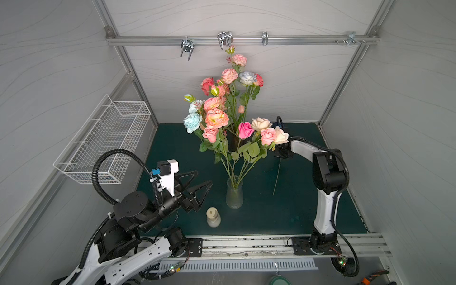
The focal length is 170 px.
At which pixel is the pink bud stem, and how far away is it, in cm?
(241, 109), 90.3 cm
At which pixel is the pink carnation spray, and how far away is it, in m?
(223, 89), 0.802 m
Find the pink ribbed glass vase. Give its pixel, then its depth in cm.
(238, 142), 63.7 cm
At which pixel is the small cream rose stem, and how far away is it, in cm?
(258, 123), 65.0 cm
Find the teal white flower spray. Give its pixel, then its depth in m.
(192, 122), 0.596 m
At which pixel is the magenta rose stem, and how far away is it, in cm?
(246, 130), 58.3 cm
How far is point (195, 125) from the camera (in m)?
0.600
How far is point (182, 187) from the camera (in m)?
0.548
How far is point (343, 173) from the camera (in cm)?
58.0
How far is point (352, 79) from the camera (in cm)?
97.5
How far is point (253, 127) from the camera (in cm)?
66.3
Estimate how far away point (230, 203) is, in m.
0.872
